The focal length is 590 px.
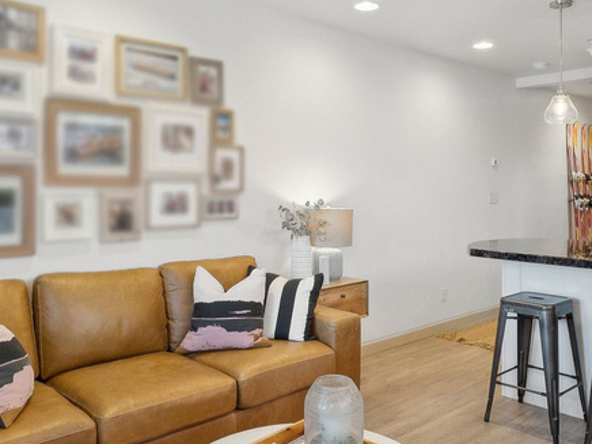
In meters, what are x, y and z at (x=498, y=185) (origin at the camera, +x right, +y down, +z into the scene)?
(2.12, -0.39, 6.05)

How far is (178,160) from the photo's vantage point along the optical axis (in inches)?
140

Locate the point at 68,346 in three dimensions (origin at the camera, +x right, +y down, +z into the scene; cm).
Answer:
(-107, 59, 291)

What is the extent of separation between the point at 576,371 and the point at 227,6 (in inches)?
119

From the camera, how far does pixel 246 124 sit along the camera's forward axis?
389 centimetres

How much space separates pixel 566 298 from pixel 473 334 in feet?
6.73

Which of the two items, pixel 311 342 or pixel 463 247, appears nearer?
pixel 311 342

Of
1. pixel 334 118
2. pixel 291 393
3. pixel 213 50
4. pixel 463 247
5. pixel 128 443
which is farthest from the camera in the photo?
pixel 463 247

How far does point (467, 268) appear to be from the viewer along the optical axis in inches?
224

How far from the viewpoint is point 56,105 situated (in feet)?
10.2

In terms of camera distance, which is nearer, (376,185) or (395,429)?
(395,429)

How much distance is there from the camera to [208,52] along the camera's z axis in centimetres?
369

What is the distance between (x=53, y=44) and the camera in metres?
3.08

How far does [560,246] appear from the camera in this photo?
11.6 ft

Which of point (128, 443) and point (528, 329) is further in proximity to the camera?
point (528, 329)

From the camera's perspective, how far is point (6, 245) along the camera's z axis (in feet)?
9.72

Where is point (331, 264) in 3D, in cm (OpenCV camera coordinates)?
(26, 28, 408)

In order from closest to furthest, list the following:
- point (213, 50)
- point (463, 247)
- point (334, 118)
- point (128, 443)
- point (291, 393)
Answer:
point (128, 443) < point (291, 393) < point (213, 50) < point (334, 118) < point (463, 247)

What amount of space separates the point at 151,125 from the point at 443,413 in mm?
2386

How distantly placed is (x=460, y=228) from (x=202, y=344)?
3294 mm

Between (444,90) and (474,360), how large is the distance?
245 cm

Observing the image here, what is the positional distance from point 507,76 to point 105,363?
16.4ft

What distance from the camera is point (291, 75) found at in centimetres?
415
